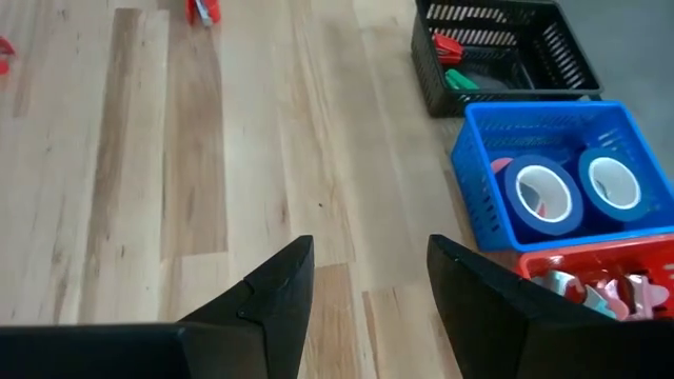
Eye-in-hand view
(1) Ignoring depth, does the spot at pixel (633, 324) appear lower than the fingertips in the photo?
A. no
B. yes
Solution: B. yes
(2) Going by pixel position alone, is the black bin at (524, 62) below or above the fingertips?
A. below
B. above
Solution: B. above
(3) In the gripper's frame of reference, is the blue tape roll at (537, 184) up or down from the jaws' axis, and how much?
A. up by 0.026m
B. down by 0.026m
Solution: B. down by 0.026m
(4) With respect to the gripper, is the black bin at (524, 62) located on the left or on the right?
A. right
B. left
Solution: A. right
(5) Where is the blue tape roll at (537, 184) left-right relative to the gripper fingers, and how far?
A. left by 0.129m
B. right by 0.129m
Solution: B. right by 0.129m
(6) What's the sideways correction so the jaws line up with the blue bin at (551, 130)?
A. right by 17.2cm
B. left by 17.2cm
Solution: A. right by 17.2cm
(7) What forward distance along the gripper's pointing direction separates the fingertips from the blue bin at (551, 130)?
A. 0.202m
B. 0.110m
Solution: A. 0.202m
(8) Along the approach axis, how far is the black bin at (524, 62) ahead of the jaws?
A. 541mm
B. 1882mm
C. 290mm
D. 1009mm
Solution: C. 290mm
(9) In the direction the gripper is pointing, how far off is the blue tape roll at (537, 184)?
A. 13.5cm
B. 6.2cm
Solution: A. 13.5cm
